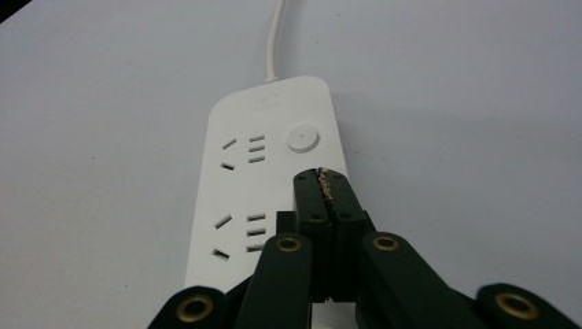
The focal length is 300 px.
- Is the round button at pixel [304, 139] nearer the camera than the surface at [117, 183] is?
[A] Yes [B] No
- A
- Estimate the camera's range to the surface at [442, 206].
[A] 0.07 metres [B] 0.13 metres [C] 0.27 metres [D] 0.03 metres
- B
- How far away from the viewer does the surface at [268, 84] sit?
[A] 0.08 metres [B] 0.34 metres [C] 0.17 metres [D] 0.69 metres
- C
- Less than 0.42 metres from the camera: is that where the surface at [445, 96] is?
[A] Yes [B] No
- A
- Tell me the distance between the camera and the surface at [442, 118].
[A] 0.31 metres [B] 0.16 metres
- B
